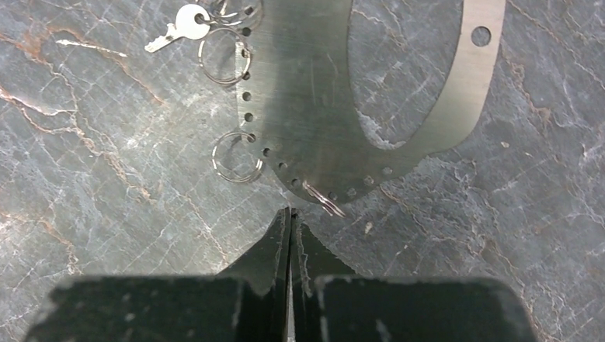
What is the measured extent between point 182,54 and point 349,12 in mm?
79

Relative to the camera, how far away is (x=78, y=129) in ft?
0.516

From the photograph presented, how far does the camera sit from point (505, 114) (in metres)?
0.158

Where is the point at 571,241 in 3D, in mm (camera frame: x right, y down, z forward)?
(129, 34, 162)

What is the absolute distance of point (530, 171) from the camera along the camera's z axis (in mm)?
160

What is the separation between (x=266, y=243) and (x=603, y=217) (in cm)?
16.6

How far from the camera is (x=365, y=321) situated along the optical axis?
0.099 ft

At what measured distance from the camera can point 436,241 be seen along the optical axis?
6.36 inches

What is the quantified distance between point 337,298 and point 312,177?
12.8cm

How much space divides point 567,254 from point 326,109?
0.135m

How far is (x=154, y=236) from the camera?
0.161 metres

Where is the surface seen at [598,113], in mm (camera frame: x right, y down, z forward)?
(137, -27, 159)

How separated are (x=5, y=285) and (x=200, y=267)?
0.099 m

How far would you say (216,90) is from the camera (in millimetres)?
157

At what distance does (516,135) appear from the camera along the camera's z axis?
159 mm

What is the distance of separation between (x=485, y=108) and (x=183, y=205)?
0.149 metres

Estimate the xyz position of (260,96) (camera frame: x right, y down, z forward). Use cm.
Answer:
(-2.0, -3.5, 15.7)

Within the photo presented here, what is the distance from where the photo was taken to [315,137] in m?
0.158
